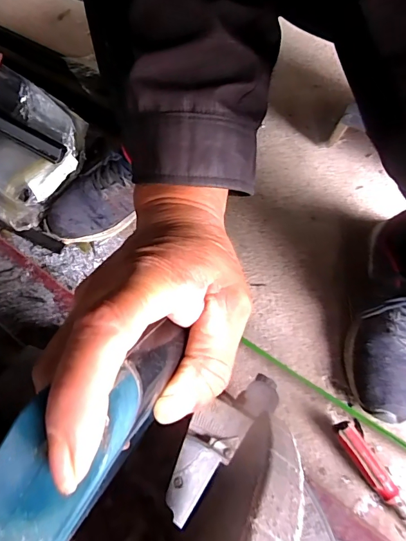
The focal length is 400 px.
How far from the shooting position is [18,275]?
54.2 cm

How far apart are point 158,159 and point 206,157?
0.031 metres

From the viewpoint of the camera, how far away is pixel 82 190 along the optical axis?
580 mm

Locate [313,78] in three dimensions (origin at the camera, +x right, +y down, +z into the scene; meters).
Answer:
(0.216, -0.383, 0.775)

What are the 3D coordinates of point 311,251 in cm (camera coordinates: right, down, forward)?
(16.0, -3.5, 62.8)

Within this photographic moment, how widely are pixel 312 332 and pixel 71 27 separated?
0.770 m

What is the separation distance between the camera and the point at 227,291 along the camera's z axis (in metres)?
0.212

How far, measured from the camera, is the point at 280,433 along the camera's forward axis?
27.2 cm

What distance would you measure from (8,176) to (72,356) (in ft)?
1.627

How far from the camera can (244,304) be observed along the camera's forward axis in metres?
0.216

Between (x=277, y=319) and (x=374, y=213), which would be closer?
(x=277, y=319)

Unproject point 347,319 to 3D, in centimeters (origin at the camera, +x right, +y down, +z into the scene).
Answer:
(19.6, 6.1, 59.2)

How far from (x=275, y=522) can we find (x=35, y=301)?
43.1 cm

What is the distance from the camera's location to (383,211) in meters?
0.656

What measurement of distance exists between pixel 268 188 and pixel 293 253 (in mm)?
119

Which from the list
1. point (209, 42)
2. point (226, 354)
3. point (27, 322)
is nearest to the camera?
point (226, 354)

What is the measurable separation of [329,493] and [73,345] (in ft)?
1.484

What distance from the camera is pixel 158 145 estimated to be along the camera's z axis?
0.795ft

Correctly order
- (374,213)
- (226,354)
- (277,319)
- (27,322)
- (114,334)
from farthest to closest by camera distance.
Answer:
(374,213)
(277,319)
(27,322)
(226,354)
(114,334)

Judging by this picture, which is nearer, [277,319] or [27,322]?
[27,322]

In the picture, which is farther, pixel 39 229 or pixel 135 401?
pixel 39 229

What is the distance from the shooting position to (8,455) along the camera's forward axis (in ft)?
0.472

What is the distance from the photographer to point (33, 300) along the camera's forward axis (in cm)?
53.3
